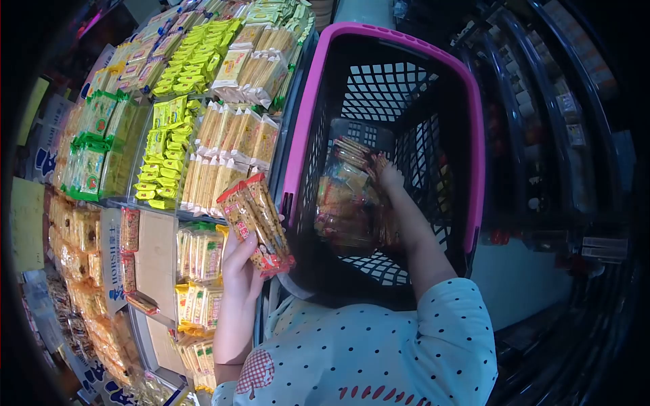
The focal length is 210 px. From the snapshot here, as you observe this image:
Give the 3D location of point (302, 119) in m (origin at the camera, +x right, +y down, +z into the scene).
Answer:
(-0.044, -0.147, 0.310)

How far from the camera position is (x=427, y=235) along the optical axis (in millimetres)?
347

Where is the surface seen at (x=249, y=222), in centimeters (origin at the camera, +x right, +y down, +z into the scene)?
(-9.1, 1.2, 22.3)

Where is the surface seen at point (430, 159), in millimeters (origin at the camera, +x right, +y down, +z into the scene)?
(574, -297, 1071)

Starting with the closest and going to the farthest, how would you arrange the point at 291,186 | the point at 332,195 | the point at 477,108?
1. the point at 291,186
2. the point at 477,108
3. the point at 332,195

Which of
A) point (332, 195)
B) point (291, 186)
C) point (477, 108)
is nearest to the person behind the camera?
point (291, 186)

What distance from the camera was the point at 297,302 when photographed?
1.219 ft

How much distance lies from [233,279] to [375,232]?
1.493ft

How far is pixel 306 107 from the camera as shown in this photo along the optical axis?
1.011 ft

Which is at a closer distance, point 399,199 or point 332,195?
point 399,199

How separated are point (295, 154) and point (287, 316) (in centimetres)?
28.7

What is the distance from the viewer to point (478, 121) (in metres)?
0.338

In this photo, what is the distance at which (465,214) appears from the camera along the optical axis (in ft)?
1.204

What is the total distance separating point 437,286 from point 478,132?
0.339m

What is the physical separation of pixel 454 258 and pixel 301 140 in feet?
1.232

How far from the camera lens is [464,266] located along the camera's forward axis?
1.126ft

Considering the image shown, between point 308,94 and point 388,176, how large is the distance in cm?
32.9

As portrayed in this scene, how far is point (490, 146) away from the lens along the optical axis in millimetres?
653

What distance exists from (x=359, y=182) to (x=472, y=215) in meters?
0.396

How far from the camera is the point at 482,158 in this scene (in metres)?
0.336

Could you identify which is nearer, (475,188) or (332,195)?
(475,188)

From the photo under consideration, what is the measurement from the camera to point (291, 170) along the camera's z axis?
30.6cm

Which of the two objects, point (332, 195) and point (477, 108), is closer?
point (477, 108)
